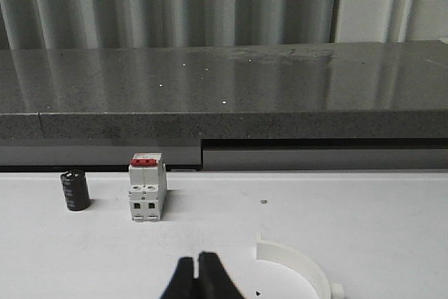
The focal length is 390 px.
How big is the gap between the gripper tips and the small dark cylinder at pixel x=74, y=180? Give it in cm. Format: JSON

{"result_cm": 39.8}

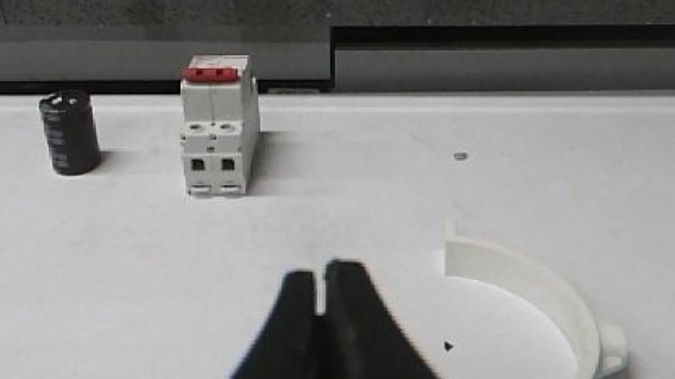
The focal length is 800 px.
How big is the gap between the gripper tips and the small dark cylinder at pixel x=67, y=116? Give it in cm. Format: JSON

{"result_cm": 39.8}

